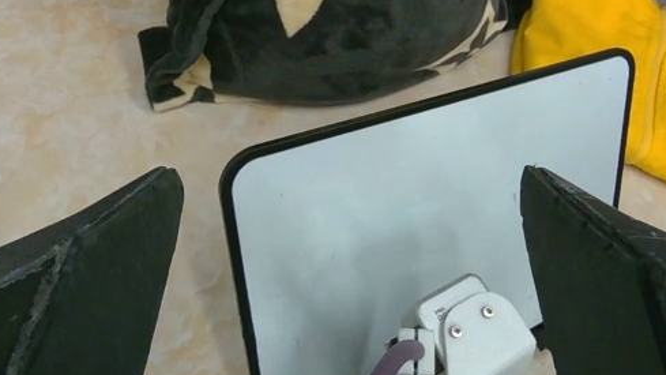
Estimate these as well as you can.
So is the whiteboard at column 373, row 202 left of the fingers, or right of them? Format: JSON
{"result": "right"}
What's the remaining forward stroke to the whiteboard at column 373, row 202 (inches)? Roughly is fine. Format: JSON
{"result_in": 4}
